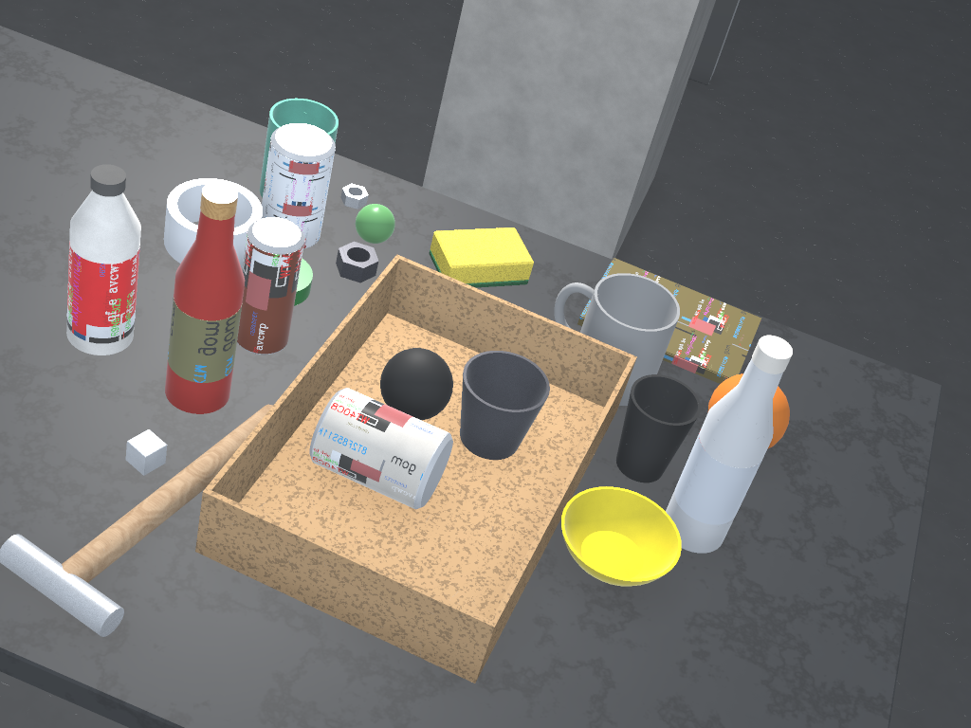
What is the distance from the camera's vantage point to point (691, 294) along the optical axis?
1.648 m

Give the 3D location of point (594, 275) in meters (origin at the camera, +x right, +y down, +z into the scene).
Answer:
(0.121, -0.098, 1.656)

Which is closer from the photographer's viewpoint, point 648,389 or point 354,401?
point 354,401

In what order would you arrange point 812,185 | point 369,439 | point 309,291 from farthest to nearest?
point 812,185 > point 309,291 > point 369,439

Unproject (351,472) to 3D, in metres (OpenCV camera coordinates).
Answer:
(-0.118, 0.096, 1.312)

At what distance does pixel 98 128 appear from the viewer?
166.4cm

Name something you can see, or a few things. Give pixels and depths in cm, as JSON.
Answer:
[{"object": "can", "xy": [380, 447], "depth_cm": 129.5}, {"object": "sponge", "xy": [482, 256], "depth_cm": 158.5}]

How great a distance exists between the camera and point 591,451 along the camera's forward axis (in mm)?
1384

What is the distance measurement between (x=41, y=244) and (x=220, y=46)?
168.7 centimetres

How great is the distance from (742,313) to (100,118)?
75.1 centimetres

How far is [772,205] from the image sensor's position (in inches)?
121.73

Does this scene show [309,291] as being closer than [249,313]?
No

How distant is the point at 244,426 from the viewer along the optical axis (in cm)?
133.9

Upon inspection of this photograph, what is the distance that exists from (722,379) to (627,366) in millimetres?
167

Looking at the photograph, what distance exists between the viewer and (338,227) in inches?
63.86

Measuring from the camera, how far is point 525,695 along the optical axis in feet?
3.991

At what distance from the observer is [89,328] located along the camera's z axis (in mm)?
1379

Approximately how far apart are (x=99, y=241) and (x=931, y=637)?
150.6 cm
